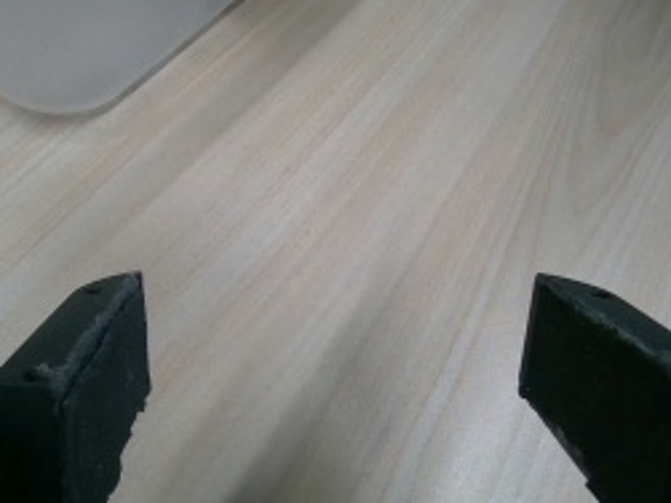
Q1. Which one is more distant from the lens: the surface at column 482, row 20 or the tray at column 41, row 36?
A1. the surface at column 482, row 20

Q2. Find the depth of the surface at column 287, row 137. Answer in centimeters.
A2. 18.3 cm

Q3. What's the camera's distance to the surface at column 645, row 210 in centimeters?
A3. 20.7 cm

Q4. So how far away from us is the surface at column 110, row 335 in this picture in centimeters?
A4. 7.8 cm

